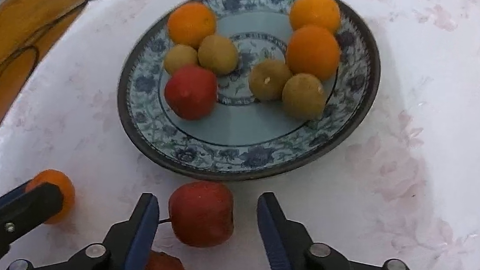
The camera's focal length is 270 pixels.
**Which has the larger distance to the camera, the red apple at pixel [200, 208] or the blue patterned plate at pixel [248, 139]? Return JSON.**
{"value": "blue patterned plate"}

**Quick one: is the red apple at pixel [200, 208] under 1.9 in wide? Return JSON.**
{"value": true}

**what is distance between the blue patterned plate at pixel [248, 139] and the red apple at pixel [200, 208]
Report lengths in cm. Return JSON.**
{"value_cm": 5.2}

